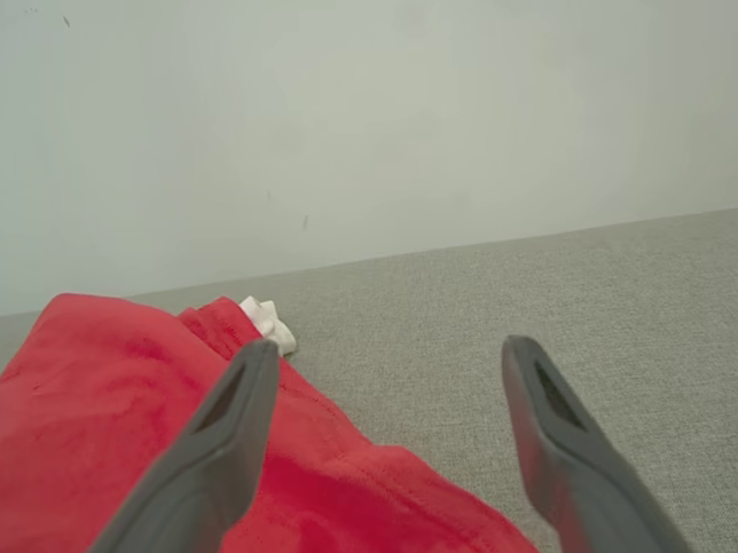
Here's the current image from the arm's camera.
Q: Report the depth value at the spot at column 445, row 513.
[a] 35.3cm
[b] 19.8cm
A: b
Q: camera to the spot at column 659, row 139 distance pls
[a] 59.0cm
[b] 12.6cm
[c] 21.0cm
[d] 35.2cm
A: a
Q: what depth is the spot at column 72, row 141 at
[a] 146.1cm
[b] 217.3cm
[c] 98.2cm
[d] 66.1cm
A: d
